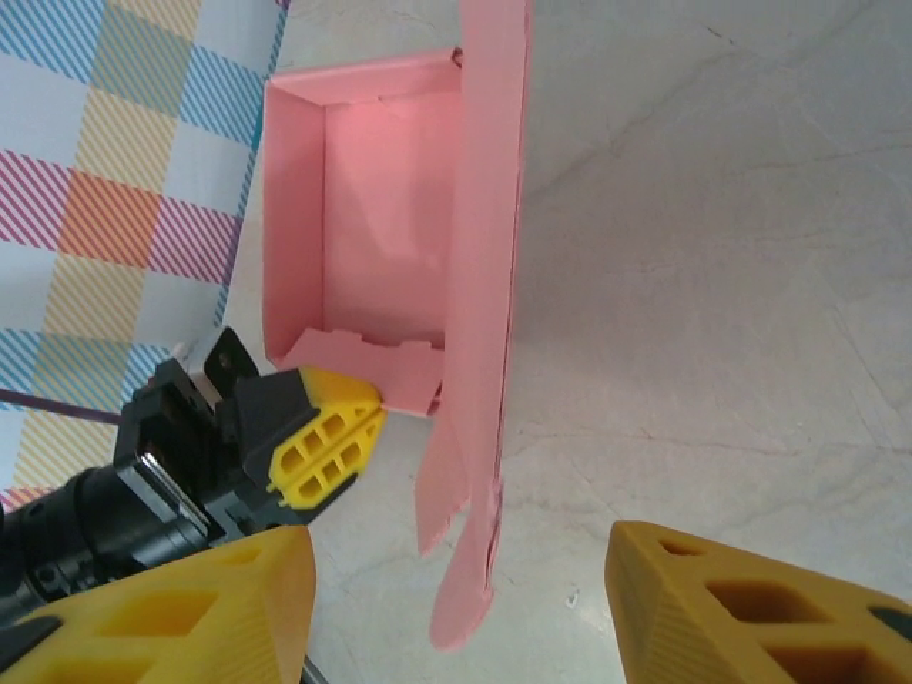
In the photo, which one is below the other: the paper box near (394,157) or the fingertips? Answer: the fingertips
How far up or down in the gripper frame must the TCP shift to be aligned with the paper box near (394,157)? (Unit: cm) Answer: up: 3.1 cm
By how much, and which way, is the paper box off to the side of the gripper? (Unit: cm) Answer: left: 3.2 cm
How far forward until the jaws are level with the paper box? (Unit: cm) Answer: 23.7 cm
